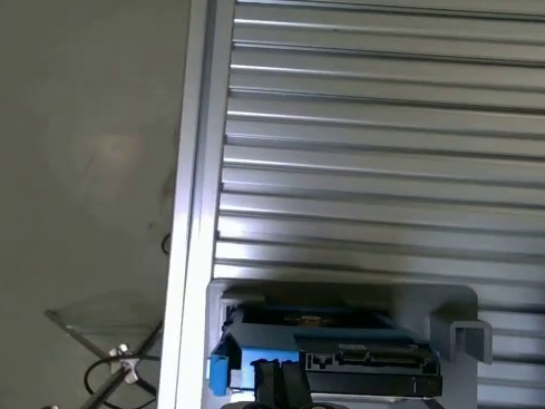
depth at the disk near (336, 359) (cm): 20.4
camera-to-pixel (88, 185) distance (cm): 121.4
pixel (542, 385) camera distance (cm): 35.9
distance from camera to pixel (66, 138) (cm): 122.3
nearest to cam (pixel (337, 385)|pixel (367, 80)): pixel (337, 385)
